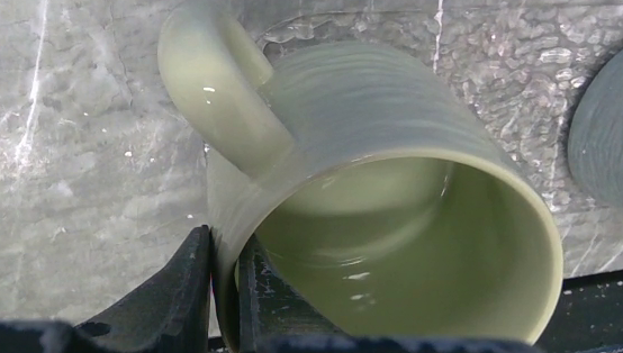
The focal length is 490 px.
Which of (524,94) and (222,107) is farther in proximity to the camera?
(524,94)

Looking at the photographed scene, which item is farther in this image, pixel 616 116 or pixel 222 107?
pixel 616 116

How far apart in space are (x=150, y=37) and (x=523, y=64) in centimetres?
18.5

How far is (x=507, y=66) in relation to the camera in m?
0.26

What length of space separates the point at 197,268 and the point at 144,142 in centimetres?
12.9

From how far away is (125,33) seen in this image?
196 mm

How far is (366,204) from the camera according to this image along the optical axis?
0.18 meters

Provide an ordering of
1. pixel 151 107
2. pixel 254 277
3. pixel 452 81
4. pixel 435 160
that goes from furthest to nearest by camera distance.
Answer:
1. pixel 452 81
2. pixel 151 107
3. pixel 435 160
4. pixel 254 277

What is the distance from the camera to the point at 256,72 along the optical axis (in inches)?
5.59

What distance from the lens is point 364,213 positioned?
0.18m

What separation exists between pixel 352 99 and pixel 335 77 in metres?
0.01

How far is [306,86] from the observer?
0.453 feet

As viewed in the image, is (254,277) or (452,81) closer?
(254,277)

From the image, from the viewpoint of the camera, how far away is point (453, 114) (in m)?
0.13

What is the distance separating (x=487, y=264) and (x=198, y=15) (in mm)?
114

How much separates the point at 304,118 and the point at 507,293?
0.265ft

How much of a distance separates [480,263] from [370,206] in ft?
0.14

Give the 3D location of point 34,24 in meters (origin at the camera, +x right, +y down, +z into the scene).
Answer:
(-0.112, -0.062, 0.183)

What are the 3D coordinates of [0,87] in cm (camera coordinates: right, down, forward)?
(-13.0, -3.8, 18.8)

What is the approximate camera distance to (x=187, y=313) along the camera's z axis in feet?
0.27

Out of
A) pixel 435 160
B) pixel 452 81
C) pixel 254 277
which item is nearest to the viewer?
pixel 254 277

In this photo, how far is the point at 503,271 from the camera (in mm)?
152

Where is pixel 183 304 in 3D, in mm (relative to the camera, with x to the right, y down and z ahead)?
(-23, 23, 85)
